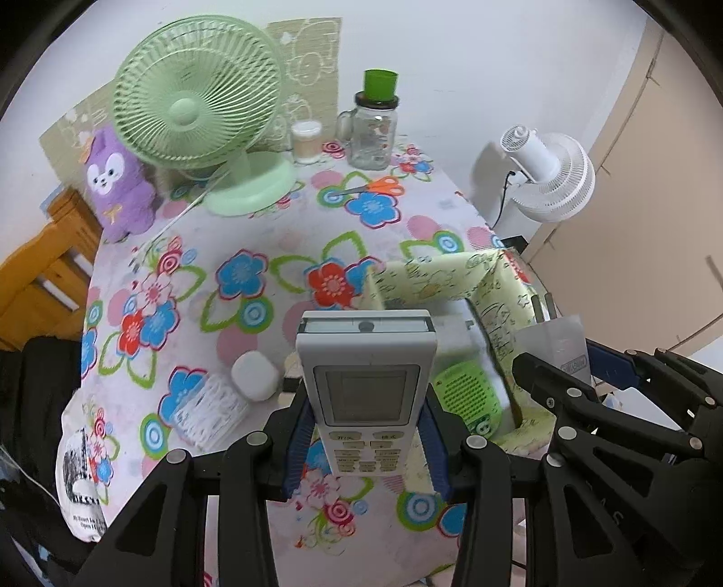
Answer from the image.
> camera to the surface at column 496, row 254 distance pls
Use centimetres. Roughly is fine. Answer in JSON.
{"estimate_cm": 26}
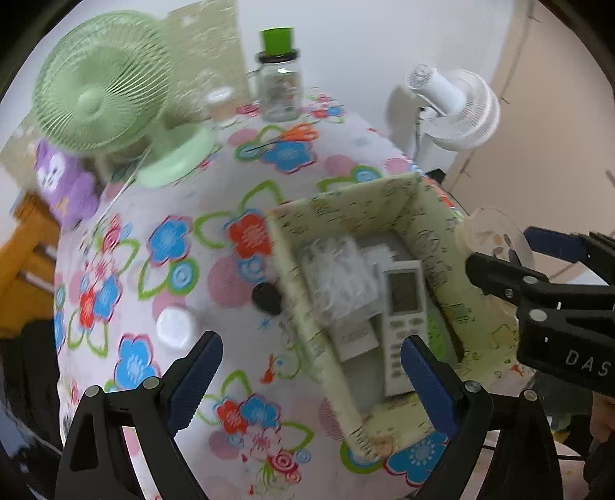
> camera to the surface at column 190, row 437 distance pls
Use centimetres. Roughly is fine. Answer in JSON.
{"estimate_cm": 19}
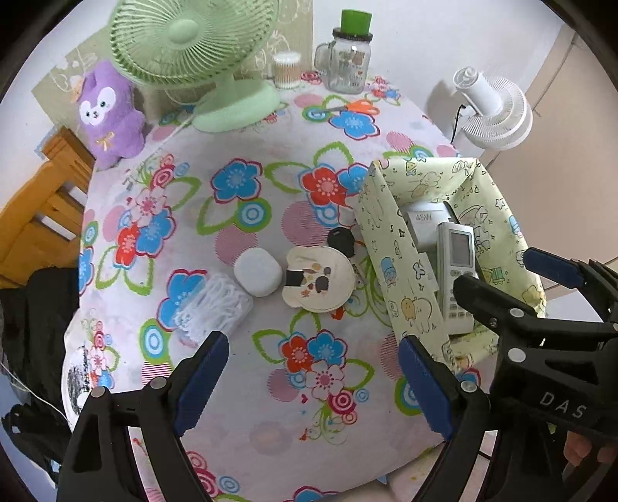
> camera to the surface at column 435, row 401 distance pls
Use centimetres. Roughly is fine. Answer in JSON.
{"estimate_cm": 7}
